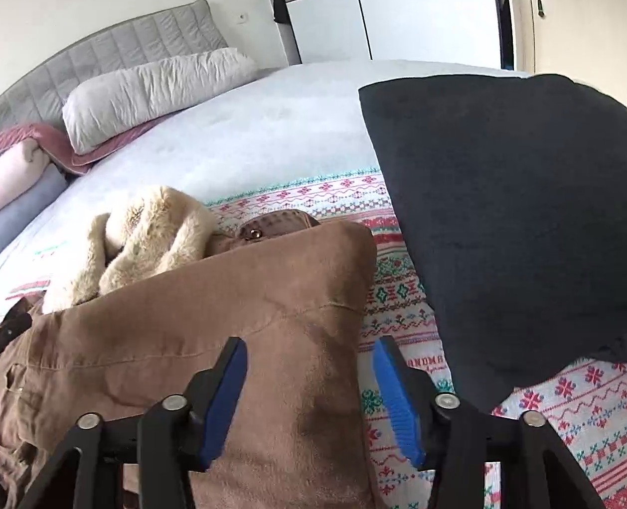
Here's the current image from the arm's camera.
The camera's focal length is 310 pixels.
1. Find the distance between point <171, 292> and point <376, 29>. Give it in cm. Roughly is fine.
~206 centimeters
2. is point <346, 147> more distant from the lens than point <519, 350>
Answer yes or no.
Yes
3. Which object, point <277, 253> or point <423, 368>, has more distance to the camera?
Point <277, 253> is further.
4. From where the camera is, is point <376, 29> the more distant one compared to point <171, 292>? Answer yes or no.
Yes
